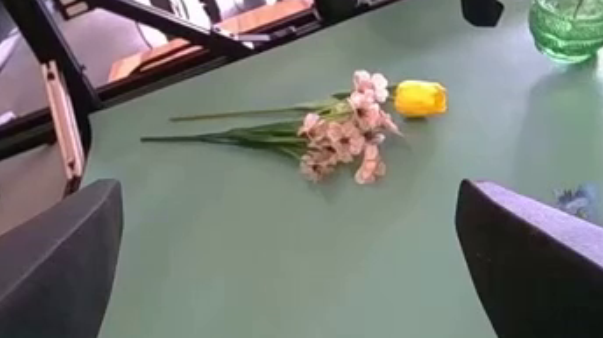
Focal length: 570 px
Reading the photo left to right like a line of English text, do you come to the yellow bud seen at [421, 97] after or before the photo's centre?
after
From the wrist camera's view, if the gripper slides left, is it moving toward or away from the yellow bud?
away from
